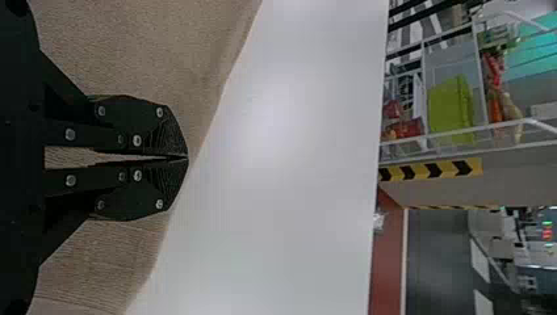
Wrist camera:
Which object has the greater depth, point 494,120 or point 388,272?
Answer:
Point 388,272 is further away.
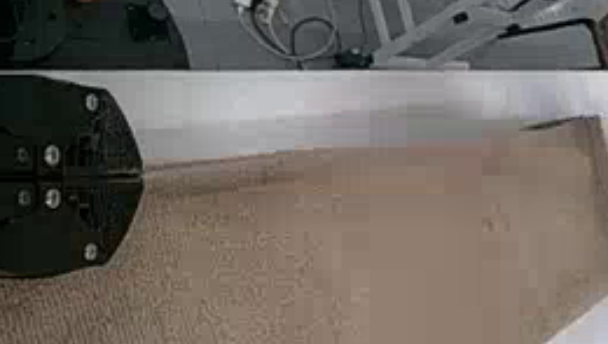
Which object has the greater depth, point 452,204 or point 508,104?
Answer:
Point 508,104 is further away.
